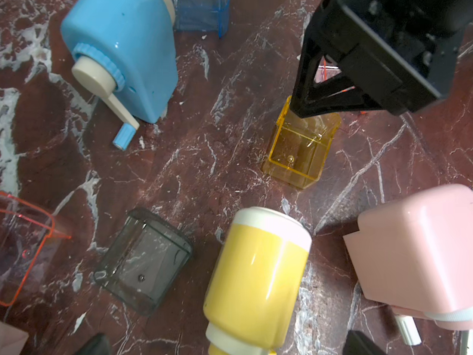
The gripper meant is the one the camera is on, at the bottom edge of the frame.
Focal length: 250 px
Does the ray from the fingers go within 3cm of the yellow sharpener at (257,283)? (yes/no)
Yes
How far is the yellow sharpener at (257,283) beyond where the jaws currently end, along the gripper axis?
~3.3cm
